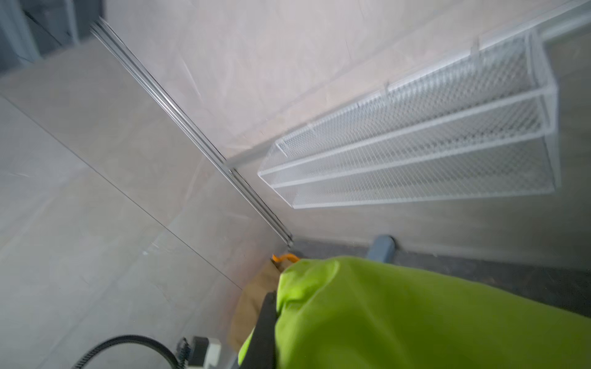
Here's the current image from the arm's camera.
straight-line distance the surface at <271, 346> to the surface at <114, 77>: 809 millimetres
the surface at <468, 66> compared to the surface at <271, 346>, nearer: The surface at <271, 346>
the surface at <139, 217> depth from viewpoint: 626 millimetres
